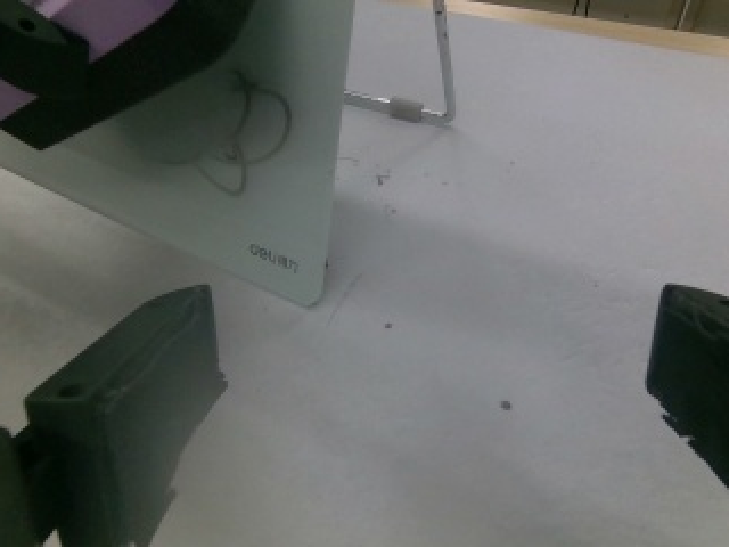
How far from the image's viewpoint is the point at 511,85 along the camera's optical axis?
0.29 meters

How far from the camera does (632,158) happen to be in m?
0.23

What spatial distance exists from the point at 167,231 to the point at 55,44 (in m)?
0.09

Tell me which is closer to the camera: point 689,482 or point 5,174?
point 689,482

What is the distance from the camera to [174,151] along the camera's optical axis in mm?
188

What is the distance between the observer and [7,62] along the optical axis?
12.4 cm

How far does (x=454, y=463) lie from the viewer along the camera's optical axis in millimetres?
131

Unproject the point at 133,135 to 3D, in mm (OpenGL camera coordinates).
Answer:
(-90, 54, -198)

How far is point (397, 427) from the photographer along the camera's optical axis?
0.14 m

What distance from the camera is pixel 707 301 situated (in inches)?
3.14

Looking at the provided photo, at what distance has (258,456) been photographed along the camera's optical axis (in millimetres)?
137

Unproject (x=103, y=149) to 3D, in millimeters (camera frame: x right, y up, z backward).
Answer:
(-108, 52, -211)

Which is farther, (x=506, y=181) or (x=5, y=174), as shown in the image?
(x=5, y=174)

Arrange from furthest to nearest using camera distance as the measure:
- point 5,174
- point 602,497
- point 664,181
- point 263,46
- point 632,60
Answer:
point 632,60 > point 5,174 > point 664,181 > point 263,46 > point 602,497

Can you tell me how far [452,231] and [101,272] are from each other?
5.49 inches

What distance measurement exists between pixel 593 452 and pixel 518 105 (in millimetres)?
204

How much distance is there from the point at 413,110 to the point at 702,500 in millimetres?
214
